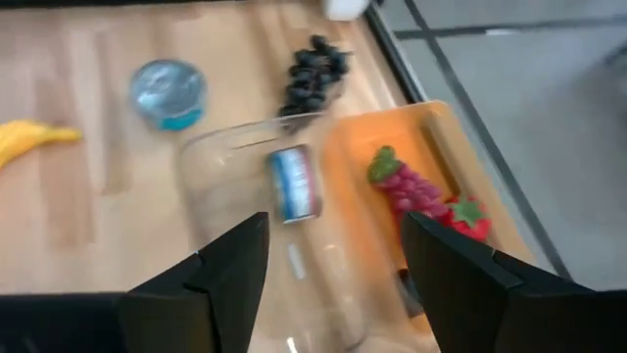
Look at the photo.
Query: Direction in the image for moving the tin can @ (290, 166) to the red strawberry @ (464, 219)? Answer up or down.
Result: Down
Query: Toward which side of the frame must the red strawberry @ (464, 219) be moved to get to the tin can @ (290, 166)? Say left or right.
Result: Left
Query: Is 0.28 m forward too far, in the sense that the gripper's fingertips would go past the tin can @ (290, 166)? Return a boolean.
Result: True
